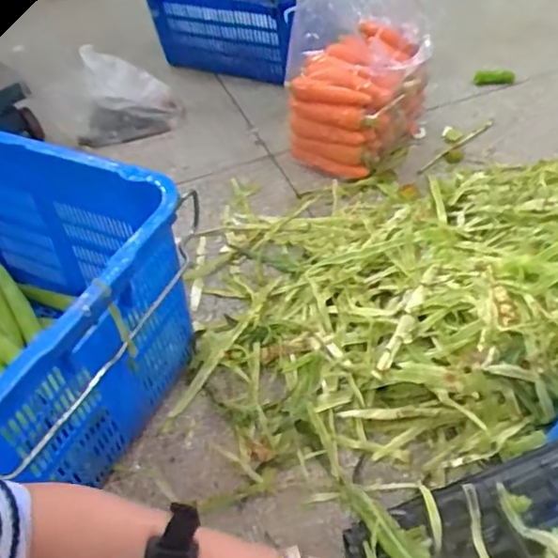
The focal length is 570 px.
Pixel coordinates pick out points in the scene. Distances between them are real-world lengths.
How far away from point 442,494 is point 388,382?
379mm

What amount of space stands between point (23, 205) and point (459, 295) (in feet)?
2.544

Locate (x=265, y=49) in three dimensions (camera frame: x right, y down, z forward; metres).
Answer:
(-0.036, -0.606, 1.517)

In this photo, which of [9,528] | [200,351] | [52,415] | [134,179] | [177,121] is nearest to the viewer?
[9,528]

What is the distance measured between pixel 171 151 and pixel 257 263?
0.450 meters

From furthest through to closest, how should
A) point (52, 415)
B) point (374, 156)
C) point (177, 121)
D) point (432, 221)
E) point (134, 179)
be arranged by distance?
point (177, 121), point (374, 156), point (432, 221), point (134, 179), point (52, 415)

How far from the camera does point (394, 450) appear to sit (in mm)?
897

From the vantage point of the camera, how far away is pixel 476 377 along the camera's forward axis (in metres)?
0.869

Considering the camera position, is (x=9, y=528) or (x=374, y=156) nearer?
(x=9, y=528)

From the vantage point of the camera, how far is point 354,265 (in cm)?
110.6

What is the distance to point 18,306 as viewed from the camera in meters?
0.993

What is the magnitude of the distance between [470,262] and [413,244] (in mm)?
115

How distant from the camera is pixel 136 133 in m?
1.518

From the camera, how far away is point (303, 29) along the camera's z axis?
115.6 centimetres

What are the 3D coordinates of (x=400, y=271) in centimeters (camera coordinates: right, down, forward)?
(22.4, -1.5, 105.6)

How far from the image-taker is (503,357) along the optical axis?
2.845 ft

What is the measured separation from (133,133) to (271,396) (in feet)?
2.888

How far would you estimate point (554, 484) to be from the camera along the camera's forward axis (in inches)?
20.98

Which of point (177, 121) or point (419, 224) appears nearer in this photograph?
point (419, 224)

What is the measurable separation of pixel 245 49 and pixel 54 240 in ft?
2.637

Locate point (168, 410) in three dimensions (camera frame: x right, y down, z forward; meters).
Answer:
(-0.186, 0.221, 0.968)

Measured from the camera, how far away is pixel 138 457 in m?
0.929

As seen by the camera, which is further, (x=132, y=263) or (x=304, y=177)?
(x=304, y=177)
